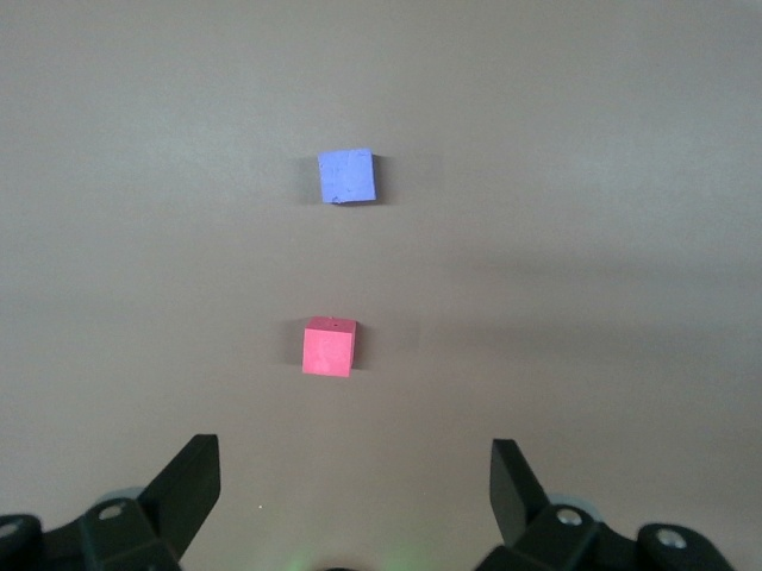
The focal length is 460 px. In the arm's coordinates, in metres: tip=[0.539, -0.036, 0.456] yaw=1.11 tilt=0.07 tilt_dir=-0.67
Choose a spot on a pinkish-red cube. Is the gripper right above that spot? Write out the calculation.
Pinkish-red cube: at (329, 336)
Where the gripper would land: (381, 284)
Offset right in the picture: about -0.066 m
Offset up in the picture: about -0.056 m
Picture right, in the arm's axes = (cos(yaw), sin(yaw)) = (cos(1.11), sin(1.11)) = (0.445, 0.896)
Picture up, in the arm's axes = (-sin(yaw), cos(yaw)) = (-0.896, 0.445)
Move = offset right * picture right + offset up * picture up = -0.066 * (0.445, 0.896) + (-0.056) * (-0.896, 0.445) = (0.021, -0.084) m
Target = tip + move = (0.539, -0.036) + (0.021, -0.084) = (0.560, -0.120) m
Length of the move = sqrt(0.021^2 + (-0.084)^2) = 0.087 m
Lined up (within 0.02 m)? 0.087 >= 0.02, so no
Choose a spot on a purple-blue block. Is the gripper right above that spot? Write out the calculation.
Purple-blue block: at (345, 169)
Where the gripper would land: (381, 284)
Offset right in the picture: about -0.038 m
Offset up in the picture: about 0.145 m
Picture right, in the arm's axes = (cos(yaw), sin(yaw)) = (cos(1.11), sin(1.11)) = (0.445, 0.896)
Picture up, in the arm's axes = (-sin(yaw), cos(yaw)) = (-0.896, 0.445)
Move = offset right * picture right + offset up * picture up = -0.038 * (0.445, 0.896) + 0.145 * (-0.896, 0.445) = (-0.147, 0.030) m
Target = tip + move = (0.539, -0.036) + (-0.147, 0.030) = (0.392, -0.006) m
Length of the move = sqrt((-0.147)^2 + 0.030^2) = 0.150 m
Lined up (within 0.02 m)? 0.150 >= 0.02, so no
